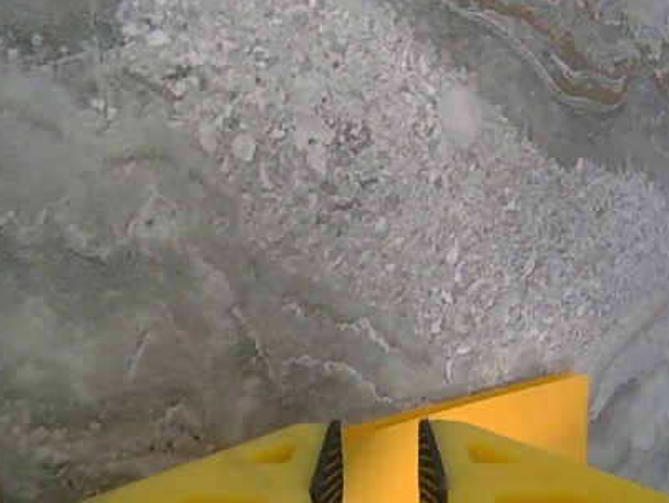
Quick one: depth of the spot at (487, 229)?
Its depth is about 0.127 m.

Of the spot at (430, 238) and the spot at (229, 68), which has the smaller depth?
Should be the spot at (229, 68).

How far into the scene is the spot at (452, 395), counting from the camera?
Close to 0.119 m.

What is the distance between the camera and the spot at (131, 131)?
Maybe 0.087 m.

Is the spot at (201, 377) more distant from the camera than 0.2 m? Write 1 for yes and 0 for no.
0

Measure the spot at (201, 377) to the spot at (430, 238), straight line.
Somewhere around 0.048 m.

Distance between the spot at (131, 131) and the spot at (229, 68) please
~0.018 m

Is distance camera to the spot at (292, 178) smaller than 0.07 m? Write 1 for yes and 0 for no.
0

